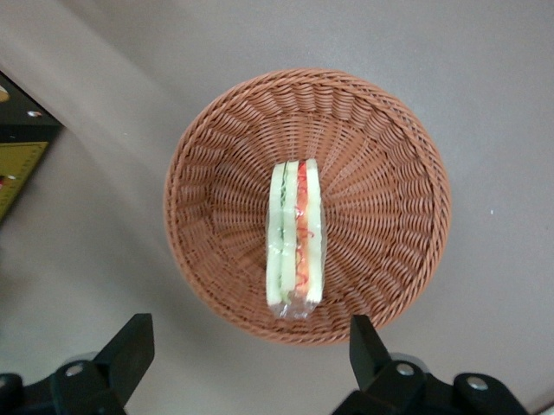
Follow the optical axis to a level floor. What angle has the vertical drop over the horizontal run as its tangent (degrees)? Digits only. 75
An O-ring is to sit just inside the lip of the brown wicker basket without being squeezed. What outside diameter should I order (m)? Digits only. 0.274
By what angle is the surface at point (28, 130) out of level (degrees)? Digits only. 89
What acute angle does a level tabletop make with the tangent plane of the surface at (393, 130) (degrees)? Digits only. 65
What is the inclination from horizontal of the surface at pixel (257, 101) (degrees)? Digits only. 60
